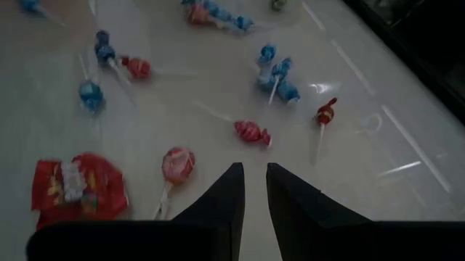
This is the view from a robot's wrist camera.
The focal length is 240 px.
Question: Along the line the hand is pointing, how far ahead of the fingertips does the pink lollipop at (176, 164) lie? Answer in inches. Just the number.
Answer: 3.0

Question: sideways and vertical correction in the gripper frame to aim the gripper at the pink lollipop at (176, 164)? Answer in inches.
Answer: left 2.3 and down 1.5

